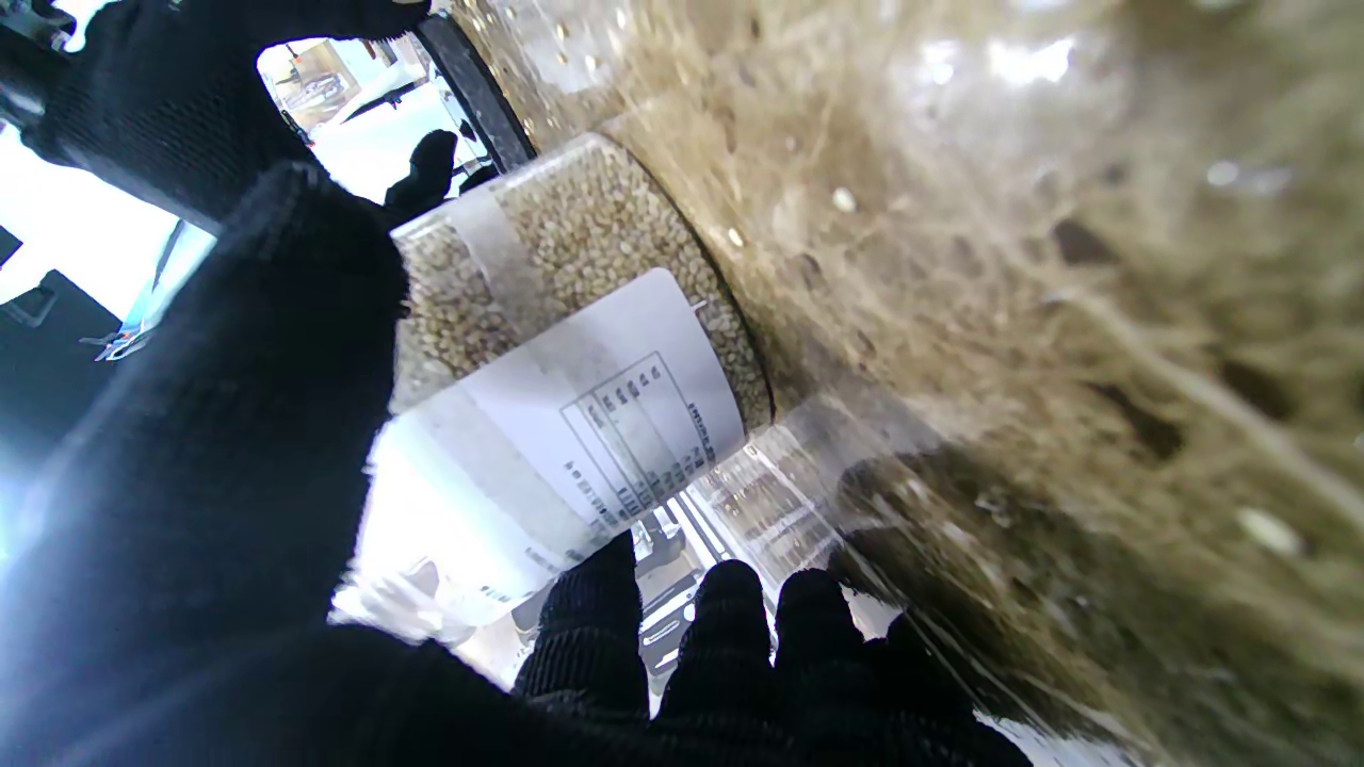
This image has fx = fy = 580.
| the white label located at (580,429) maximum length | 57 mm |
